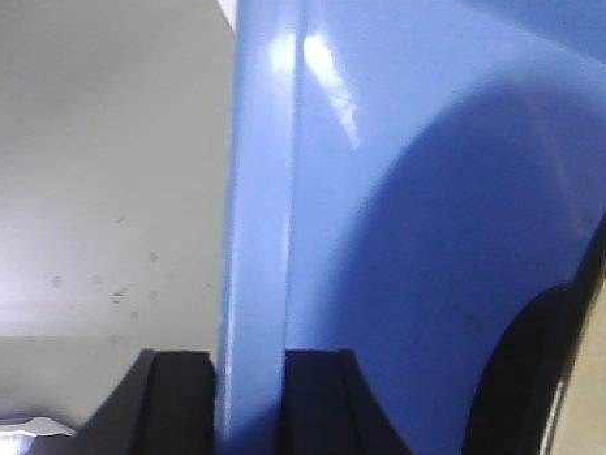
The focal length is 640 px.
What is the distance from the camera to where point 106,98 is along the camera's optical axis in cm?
103.0

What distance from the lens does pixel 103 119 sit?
103.3cm

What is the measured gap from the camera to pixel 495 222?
0.201m

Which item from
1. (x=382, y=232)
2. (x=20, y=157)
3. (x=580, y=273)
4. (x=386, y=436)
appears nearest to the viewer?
(x=386, y=436)

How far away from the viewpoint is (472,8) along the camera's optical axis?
0.600ft

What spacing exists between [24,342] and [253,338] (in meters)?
1.017

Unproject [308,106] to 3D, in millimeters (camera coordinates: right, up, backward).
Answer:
(1, 29, -154)

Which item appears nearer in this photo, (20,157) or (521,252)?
(521,252)

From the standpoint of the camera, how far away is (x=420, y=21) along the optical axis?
0.173 m

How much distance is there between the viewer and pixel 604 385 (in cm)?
19.2

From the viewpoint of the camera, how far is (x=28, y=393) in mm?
1011

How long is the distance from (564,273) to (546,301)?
0.017 m

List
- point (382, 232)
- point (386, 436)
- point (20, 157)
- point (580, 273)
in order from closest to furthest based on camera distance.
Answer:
point (386, 436) < point (580, 273) < point (382, 232) < point (20, 157)

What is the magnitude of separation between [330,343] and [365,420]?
0.247 ft

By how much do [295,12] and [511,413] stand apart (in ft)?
0.436

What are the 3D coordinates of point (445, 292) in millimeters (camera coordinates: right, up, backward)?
(41, -19, -190)

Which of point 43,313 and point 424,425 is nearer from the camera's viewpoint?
point 424,425

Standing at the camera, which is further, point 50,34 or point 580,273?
point 50,34

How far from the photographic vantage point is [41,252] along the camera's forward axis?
1001mm

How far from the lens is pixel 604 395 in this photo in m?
0.192

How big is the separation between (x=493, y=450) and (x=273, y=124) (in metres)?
0.129

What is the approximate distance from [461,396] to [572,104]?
9.9cm

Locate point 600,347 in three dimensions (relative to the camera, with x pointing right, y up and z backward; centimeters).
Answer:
(8.3, -3.4, -18.9)
